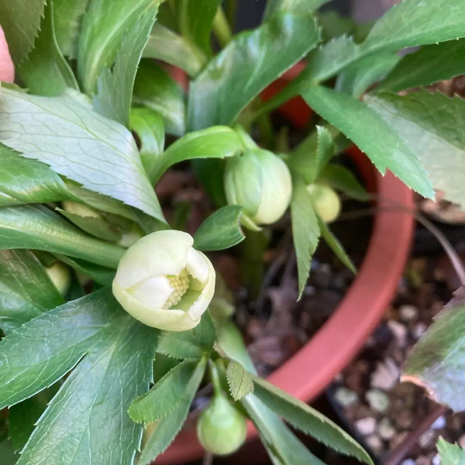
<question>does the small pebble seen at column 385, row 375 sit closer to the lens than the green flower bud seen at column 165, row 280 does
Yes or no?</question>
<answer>no</answer>
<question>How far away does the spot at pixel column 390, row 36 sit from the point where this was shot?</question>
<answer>around 23.8 cm</answer>
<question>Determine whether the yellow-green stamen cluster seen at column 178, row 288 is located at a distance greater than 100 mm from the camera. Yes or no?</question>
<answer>yes</answer>
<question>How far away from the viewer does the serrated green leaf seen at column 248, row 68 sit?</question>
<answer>around 25.6 cm</answer>
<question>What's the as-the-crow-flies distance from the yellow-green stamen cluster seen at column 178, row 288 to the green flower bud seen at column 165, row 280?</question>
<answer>around 1.0 cm</answer>
